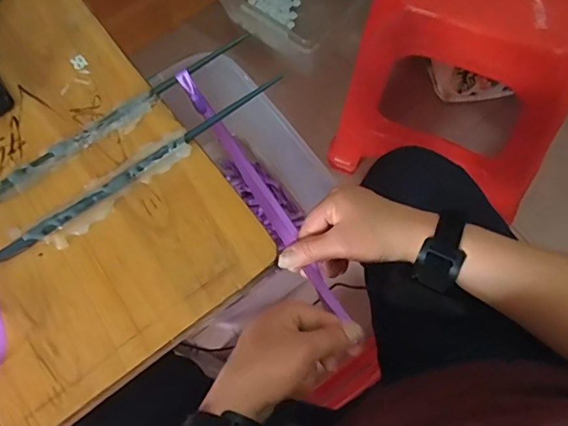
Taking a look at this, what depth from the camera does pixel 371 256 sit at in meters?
0.437

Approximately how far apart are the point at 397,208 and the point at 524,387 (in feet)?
0.581

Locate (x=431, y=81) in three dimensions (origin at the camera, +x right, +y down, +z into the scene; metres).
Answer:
(0.354, -0.315, 1.223)

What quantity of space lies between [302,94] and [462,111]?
1.288ft

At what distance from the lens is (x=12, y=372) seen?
12.82 inches

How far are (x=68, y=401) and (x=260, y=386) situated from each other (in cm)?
12.9

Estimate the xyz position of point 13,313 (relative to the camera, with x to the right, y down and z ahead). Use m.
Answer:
(-0.176, 0.066, 0.339)

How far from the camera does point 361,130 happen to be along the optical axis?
0.986 metres

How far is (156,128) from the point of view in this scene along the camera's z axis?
388 millimetres

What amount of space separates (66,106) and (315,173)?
1.868 feet

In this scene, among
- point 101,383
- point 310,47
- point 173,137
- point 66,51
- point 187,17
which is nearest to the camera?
point 101,383

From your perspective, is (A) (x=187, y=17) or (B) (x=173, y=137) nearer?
(B) (x=173, y=137)

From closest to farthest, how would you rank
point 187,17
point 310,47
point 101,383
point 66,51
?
point 101,383
point 66,51
point 310,47
point 187,17

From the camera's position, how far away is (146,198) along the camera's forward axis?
365 mm

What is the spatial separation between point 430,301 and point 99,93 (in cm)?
32.5

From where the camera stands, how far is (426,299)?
1.476ft

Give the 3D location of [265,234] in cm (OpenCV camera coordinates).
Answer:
(-1.3, 1.4, 34.8)

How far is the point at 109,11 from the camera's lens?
1233mm

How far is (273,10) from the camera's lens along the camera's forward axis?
52.16 inches

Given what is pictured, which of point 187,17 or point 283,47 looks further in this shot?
point 187,17

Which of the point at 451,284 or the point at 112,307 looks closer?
the point at 112,307

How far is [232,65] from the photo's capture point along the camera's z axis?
98.0 centimetres

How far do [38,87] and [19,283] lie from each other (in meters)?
0.157
